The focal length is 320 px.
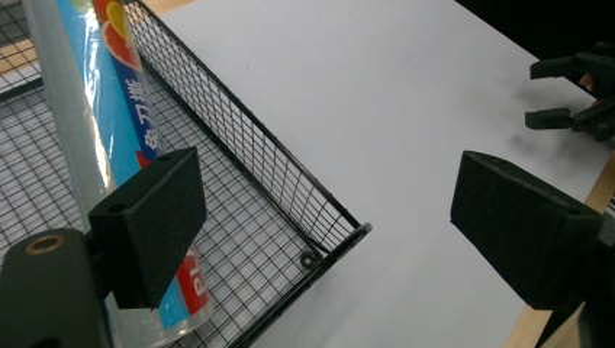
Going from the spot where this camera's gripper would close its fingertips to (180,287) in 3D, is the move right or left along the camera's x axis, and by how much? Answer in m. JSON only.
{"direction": "left", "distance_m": 0.085}

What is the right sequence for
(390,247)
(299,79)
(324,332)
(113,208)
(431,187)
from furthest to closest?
(299,79), (431,187), (390,247), (324,332), (113,208)

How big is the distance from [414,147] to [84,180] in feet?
0.983

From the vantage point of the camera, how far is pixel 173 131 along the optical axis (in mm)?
307

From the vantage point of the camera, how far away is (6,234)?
249 millimetres

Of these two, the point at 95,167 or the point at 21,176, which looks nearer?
the point at 95,167

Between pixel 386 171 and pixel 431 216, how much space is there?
6.3 centimetres

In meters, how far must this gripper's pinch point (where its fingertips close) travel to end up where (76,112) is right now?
0.176

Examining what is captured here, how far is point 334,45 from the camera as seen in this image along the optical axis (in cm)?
40.2

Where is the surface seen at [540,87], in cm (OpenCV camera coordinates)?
(32.3, -12.0, 43.4)

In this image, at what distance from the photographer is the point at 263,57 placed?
0.373 meters

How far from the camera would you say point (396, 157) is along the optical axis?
1.107 feet

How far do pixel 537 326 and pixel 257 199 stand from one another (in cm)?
27.4

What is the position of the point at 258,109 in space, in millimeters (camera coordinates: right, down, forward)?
(-52, -69, 337)

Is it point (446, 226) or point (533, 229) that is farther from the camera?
point (446, 226)

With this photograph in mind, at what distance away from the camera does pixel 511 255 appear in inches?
3.07

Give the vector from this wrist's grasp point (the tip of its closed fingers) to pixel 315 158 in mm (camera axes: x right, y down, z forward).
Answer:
(-2, -18, 209)

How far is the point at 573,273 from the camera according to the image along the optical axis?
68mm

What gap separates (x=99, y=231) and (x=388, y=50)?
421 mm

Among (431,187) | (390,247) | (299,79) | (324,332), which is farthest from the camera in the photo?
(299,79)

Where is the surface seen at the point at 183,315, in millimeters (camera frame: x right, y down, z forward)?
(-73, 83, 184)

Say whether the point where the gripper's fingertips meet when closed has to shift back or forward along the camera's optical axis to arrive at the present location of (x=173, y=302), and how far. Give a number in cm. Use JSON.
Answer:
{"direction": "forward", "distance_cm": 7.1}

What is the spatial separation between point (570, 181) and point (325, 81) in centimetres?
30.8

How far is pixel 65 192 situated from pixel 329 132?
25.0 cm

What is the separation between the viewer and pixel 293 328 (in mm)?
246

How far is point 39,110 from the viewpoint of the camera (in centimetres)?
30.3
